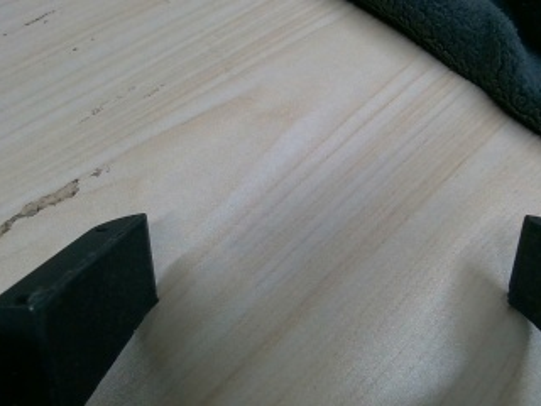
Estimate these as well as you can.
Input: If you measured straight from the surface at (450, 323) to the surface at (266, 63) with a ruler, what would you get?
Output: 105 mm
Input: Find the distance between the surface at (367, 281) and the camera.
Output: 96 mm
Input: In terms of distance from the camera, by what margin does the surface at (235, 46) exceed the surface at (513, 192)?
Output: 34 mm
